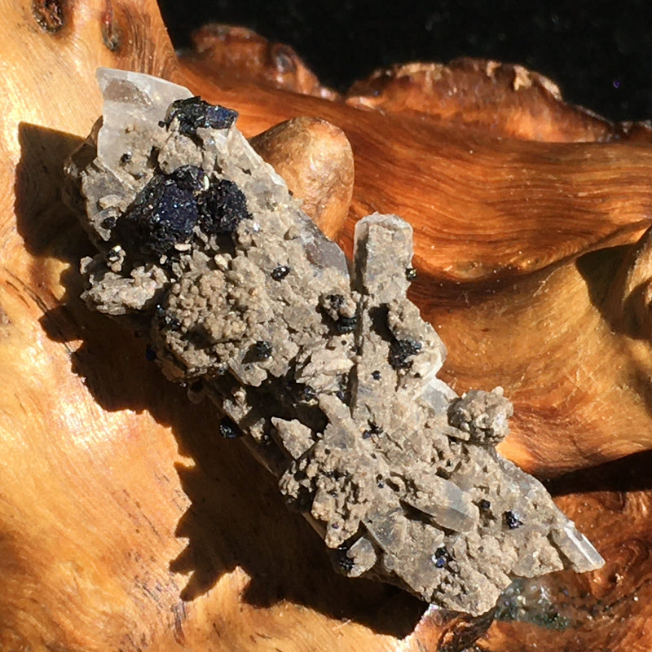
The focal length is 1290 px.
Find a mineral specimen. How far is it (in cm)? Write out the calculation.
Position in the image: (309, 350)
Edge pixels: (101, 69), (508, 583)
Apparent span = √((508 - 101)² + (583 - 69)²) = 656 px
True span ≈ 5.1 cm
Depth = focal length · true span / apparent span = 1290 · 5.1 / 656 = 10.0 cm
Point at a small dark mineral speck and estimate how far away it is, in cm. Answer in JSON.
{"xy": [159, 216], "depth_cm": 9.9}
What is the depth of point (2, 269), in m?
0.106
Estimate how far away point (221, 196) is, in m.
0.100
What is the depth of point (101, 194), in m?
0.102
